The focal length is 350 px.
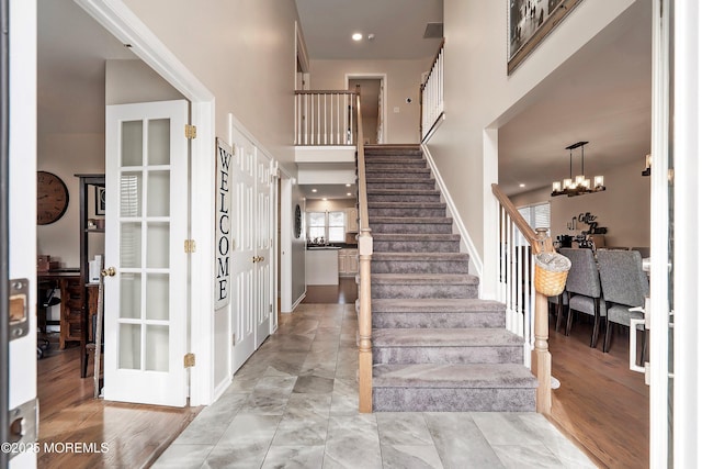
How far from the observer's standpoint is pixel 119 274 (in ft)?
8.06

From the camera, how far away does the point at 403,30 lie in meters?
6.82

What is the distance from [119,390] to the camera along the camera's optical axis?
8.07 feet

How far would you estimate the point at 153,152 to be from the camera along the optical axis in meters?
2.46

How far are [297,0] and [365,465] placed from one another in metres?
6.60

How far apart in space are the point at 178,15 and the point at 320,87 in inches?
258

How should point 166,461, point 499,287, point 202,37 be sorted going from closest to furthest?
point 166,461 → point 202,37 → point 499,287

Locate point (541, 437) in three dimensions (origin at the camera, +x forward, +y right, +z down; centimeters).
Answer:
(205, 112, 119)

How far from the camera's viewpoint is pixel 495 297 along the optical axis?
324cm

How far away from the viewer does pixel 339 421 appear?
221cm

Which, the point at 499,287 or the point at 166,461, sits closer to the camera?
the point at 166,461

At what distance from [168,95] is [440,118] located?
3.45 meters

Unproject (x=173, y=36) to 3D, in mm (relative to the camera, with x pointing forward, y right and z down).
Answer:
(1929, -979, -1091)

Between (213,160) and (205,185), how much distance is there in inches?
7.6

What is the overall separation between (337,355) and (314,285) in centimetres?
467

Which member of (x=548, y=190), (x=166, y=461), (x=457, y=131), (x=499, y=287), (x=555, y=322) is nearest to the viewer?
(x=166, y=461)

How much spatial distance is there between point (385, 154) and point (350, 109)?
4.28 ft

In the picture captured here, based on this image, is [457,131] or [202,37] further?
[457,131]

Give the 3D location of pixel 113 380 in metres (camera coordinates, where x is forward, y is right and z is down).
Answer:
(2.47, -1.68, 1.03)

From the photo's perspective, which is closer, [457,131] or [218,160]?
[218,160]

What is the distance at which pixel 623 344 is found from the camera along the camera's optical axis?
3.69m

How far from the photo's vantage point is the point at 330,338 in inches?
156

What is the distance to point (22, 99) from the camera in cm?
47
